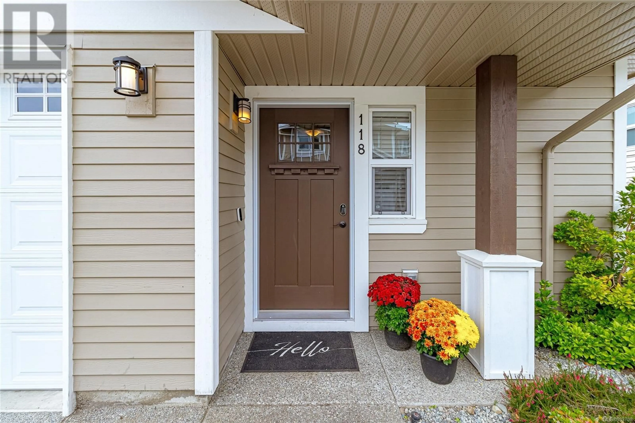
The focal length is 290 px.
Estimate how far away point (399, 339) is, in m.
2.357
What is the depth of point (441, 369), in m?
1.907
